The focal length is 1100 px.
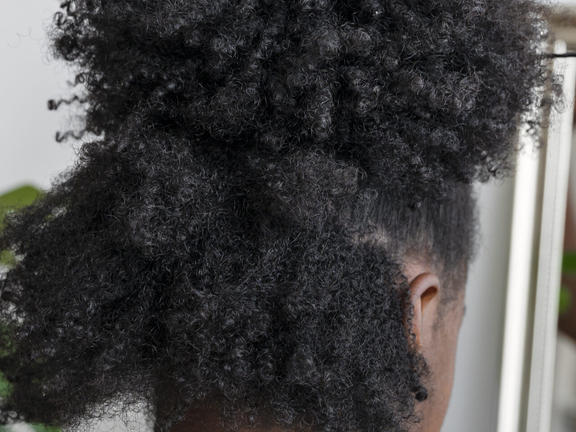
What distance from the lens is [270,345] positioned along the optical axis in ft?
1.86

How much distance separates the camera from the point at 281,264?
22.3 inches

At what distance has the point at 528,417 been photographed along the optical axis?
1213mm

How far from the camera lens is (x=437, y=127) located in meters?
0.57

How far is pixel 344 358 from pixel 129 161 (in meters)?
0.15

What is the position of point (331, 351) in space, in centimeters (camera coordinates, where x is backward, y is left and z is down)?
(-56, -2, 7)

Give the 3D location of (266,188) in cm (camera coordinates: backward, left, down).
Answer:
(-56, 1, -1)

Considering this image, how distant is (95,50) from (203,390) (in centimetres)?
21

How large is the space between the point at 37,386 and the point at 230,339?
0.15 metres

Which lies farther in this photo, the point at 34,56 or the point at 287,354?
the point at 34,56

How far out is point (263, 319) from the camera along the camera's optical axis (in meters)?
0.56

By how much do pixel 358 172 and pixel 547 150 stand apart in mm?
693

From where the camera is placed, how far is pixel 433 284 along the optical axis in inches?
23.7

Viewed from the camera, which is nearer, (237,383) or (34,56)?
(237,383)

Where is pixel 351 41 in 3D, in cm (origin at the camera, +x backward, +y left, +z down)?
(-56, -3, -9)

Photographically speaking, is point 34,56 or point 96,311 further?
point 34,56

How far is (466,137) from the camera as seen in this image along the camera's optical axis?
1.94 ft

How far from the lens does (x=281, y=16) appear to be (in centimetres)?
58

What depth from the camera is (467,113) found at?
22.8 inches

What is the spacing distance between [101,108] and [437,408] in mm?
264

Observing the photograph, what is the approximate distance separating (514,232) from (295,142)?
69 centimetres
